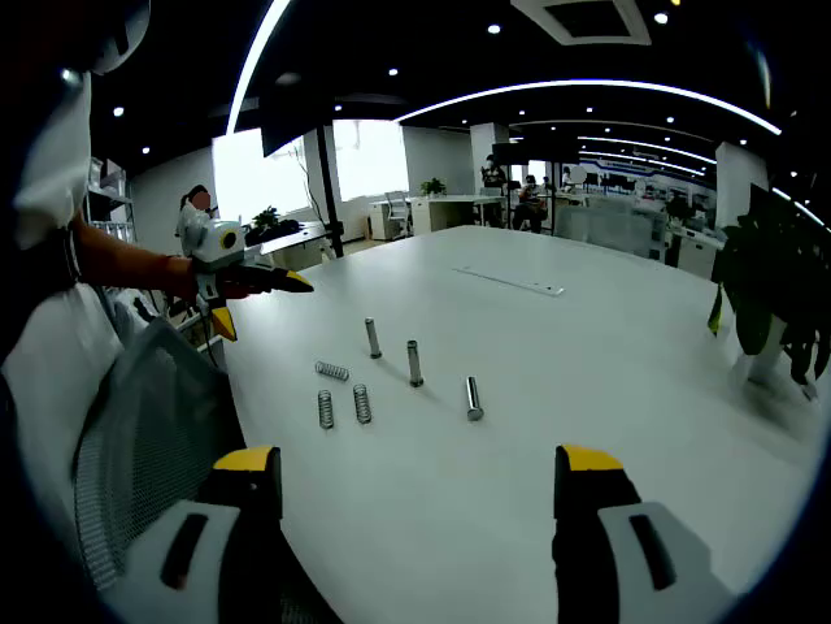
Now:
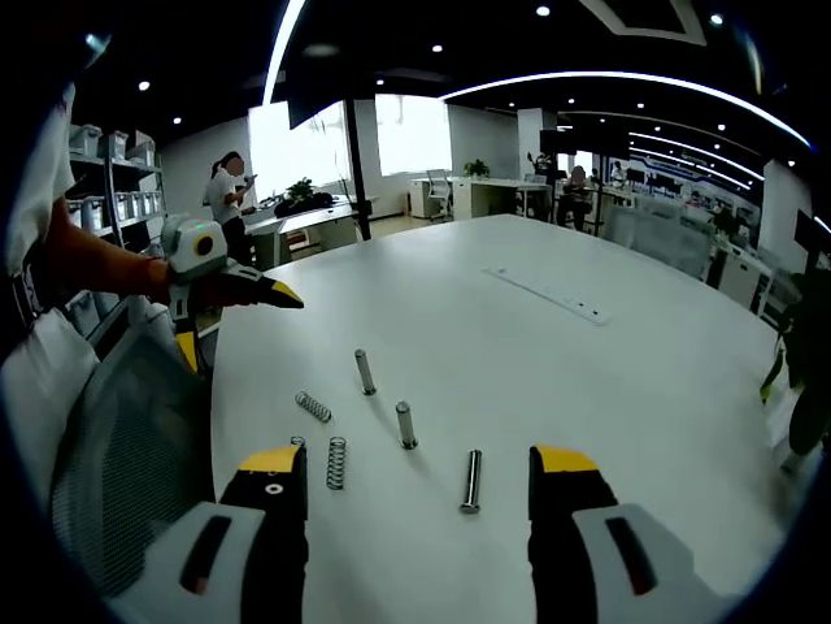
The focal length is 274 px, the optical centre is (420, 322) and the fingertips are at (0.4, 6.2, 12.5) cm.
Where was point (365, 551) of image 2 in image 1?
[398, 463]
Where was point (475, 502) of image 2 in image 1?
[478, 407]
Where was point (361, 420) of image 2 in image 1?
[374, 375]
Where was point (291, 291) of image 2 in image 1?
[303, 278]
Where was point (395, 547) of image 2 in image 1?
[422, 455]
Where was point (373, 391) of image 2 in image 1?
[379, 355]
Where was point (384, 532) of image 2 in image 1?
[411, 445]
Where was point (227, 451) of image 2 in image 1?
[256, 423]
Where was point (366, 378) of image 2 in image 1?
[374, 343]
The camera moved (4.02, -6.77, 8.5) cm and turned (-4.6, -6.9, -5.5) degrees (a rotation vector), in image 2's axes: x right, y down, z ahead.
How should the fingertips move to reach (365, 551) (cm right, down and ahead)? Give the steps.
Same point in image 1: (398, 463)
Lens distortion: too large to triangulate
Depth ≈ 15.4 cm
Right of the camera ≈ -4.2 cm
Down from the camera ≈ 17.7 cm
Offset = (right, down, depth) − fingertips = (-4.2, 17.7, 15.4) − (0.4, 6.2, 12.5) = (-4.6, 11.5, 2.9) cm
Would the fingertips close on that exact spot? no
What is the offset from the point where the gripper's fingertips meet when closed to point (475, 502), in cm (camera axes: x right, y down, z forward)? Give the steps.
Same point in image 1: (478, 407)
Lens distortion: too large to triangulate
Depth ≈ 18.1 cm
Right of the camera ≈ 4.4 cm
Down from the camera ≈ 14.3 cm
Offset = (right, down, depth) − fingertips = (4.4, 14.3, 18.1) − (0.4, 6.2, 12.5) = (4.0, 8.1, 5.6) cm
Would the fingertips close on that exact spot? no
